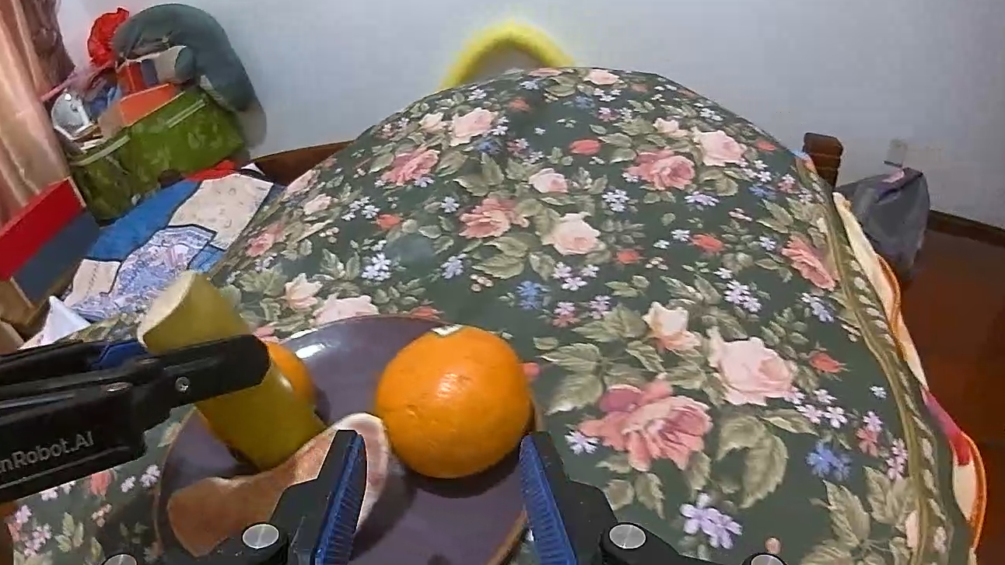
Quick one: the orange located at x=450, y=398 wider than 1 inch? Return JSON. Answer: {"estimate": true}
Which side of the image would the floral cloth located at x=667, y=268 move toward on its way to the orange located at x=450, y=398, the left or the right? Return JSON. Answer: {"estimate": "left"}
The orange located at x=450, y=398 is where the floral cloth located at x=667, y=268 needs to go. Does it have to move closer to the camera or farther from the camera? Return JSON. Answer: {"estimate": "closer"}
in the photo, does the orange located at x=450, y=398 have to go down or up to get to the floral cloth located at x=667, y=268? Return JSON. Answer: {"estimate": "up"}
